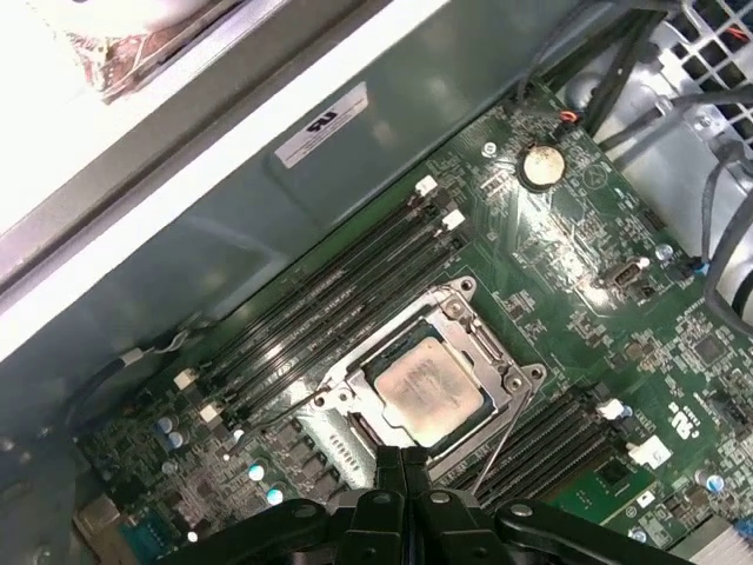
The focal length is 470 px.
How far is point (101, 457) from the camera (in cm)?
23.6
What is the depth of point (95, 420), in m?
0.24
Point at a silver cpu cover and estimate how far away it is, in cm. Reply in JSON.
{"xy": [455, 377], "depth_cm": 22.5}
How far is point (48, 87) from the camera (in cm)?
26.9
